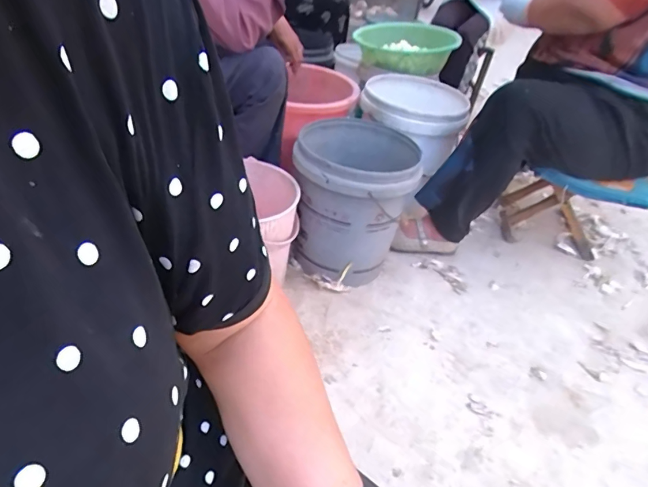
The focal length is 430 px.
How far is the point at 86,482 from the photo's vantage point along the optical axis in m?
0.130

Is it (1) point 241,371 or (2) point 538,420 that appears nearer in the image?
(1) point 241,371

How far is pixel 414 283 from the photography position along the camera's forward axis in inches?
45.47

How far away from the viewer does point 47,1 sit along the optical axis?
4.80 inches

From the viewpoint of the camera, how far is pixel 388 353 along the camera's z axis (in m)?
0.958

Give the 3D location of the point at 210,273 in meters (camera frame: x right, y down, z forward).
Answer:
(-0.056, 0.015, 0.213)

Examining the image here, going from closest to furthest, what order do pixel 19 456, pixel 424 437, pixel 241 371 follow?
pixel 19 456 < pixel 241 371 < pixel 424 437

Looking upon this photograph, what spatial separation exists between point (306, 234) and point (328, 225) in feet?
0.249

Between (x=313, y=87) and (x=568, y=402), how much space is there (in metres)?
1.199

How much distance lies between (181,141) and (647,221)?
1.891m

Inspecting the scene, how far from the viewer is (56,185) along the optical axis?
131 mm

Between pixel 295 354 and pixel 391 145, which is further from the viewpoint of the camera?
pixel 391 145

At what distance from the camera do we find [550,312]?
3.654ft

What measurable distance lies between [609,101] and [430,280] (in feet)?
1.927

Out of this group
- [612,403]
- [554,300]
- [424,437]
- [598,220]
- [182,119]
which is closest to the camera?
[182,119]

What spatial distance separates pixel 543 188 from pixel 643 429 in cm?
78.0

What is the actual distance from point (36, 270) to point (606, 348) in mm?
1221

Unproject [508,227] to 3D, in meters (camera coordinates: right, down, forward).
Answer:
(0.611, -0.055, 1.419)

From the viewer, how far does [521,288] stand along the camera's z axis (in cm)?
118.4

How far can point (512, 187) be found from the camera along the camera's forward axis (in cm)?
175.0

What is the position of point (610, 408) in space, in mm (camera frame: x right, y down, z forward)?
(606, 350, 905)

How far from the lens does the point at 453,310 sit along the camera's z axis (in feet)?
3.557

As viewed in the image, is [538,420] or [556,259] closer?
[538,420]
